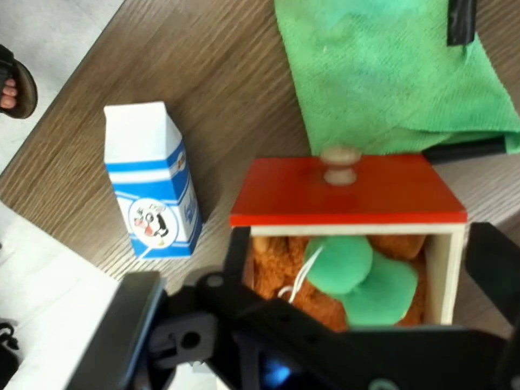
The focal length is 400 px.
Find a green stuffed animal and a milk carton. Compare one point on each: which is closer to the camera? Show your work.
Green stuffed animal: at (348, 276), depth ≈ 21.1 cm
Milk carton: at (156, 186), depth ≈ 24.9 cm
Compare the depths: 21.1 < 24.9
Answer: green stuffed animal
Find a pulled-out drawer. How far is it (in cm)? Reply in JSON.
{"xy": [403, 186], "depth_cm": 21.7}
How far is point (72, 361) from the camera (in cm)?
150.4
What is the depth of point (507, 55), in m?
0.234
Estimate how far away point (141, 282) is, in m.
0.108
